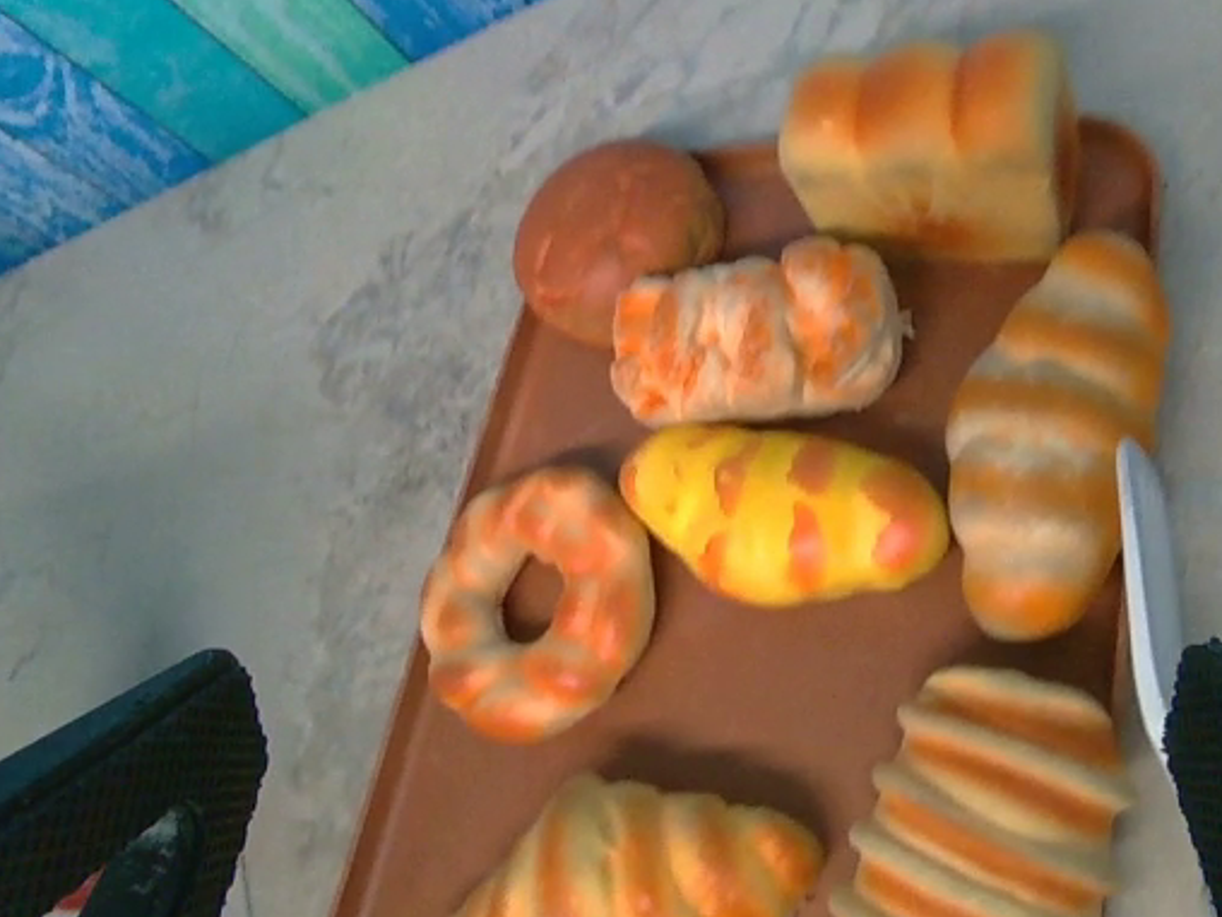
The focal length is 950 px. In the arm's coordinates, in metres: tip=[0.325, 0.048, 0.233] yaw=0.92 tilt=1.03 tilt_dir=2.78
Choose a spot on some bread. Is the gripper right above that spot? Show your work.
Bread: pixel (1064, 386)
Going straight down, the gripper lands at: (1030, 794)
Gap right in the image ≈ 0.028 m
Gap up in the image ≈ 0.110 m
Image right, in the arm's axes = (cos(yaw), sin(yaw)) = (cos(0.92), sin(0.92)) = (0.606, 0.796)
Image up, in the arm's axes = (-sin(yaw), cos(yaw)) = (-0.796, 0.606)
Move = gap right * image right + gap up * image up = 0.028 * (0.606, 0.796) + 0.110 * (-0.796, 0.606) = (-0.071, 0.089) m
Target = tip + move = (0.325, 0.048) + (-0.071, 0.089) = (0.254, 0.137) m
Distance to move = sqrt((-0.071)^2 + 0.089^2) = 0.114 m
Lined up (within 0.02 m)? 0.114 >= 0.02, so no
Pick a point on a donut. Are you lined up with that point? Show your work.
Donut: pixel (518, 691)
Going straight down, the gripper lands at: (1030, 794)
Gap right in the image ≈ -0.176 m
Gap up in the image ≈ 0.041 m
Image right, in the arm's axes = (cos(yaw), sin(yaw)) = (cos(0.92), sin(0.92)) = (0.606, 0.796)
Image up, in the arm's axes = (-sin(yaw), cos(yaw)) = (-0.796, 0.606)
Move = gap right * image right + gap up * image up = -0.176 * (0.606, 0.796) + 0.041 * (-0.796, 0.606) = (-0.139, -0.115) m
Target = tip + move = (0.325, 0.048) + (-0.139, -0.115) = (0.186, -0.067) m
Distance to move = sqrt((-0.139)^2 + (-0.115)^2) = 0.180 m
Lined up (within 0.02 m)? 0.180 >= 0.02, so no
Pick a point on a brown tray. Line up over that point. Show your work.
Brown tray: pixel (763, 706)
Going straight down, the gripper lands at: (1030, 794)
Gap right in the image ≈ -0.090 m
Gap up in the image ≈ 0.033 m
Image right, in the arm's axes = (cos(yaw), sin(yaw)) = (cos(0.92), sin(0.92)) = (0.606, 0.796)
Image up, in the arm's axes = (-sin(yaw), cos(yaw)) = (-0.796, 0.606)
Move = gap right * image right + gap up * image up = -0.090 * (0.606, 0.796) + 0.033 * (-0.796, 0.606) = (-0.081, -0.052) m
Target = tip + move = (0.325, 0.048) + (-0.081, -0.052) = (0.244, -0.004) m
Distance to move = sqrt((-0.081)^2 + (-0.052)^2) = 0.096 m
Lined up to begin with (within 0.02 m)? 0.096 >= 0.02, so no
